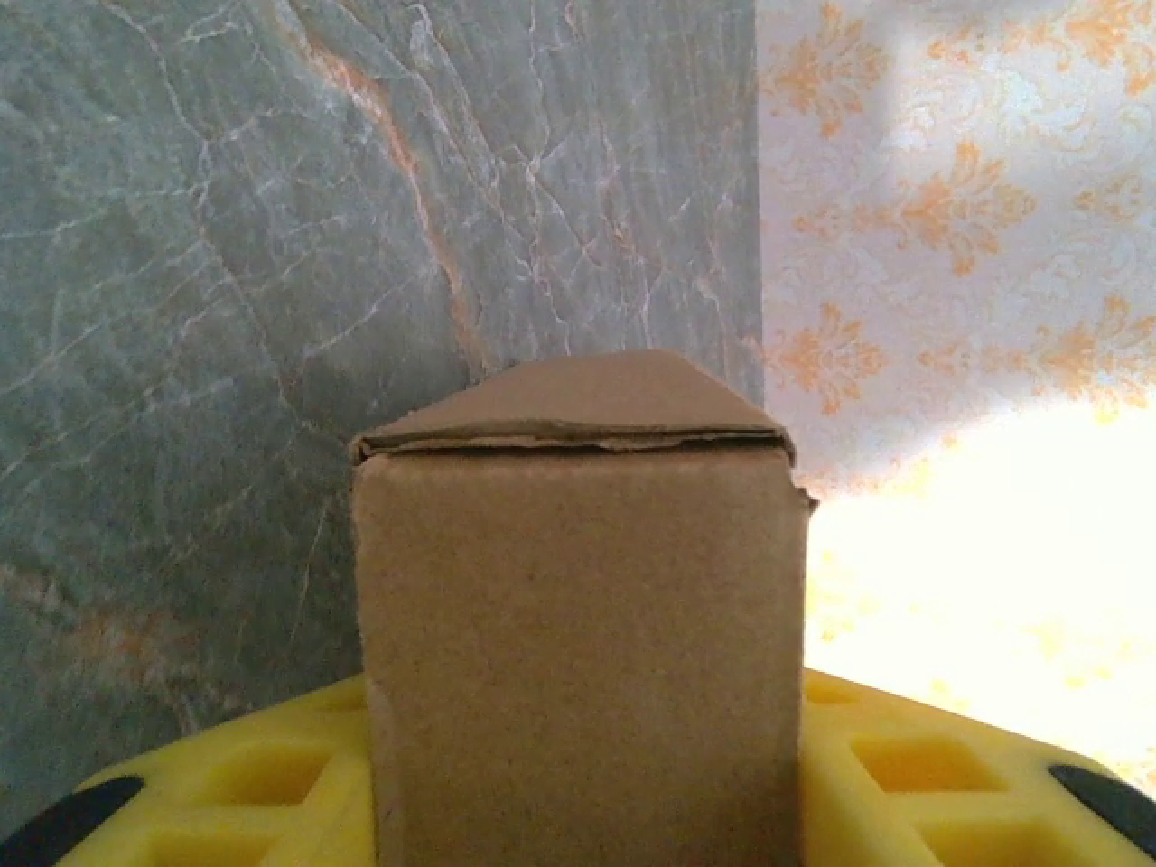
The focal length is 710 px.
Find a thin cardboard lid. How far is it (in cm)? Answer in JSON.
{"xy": [568, 410], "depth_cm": 7.0}
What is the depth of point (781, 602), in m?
0.064
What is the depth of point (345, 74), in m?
0.143
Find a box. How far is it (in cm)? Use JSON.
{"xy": [580, 528], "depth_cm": 6.2}
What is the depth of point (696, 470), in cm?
6.2
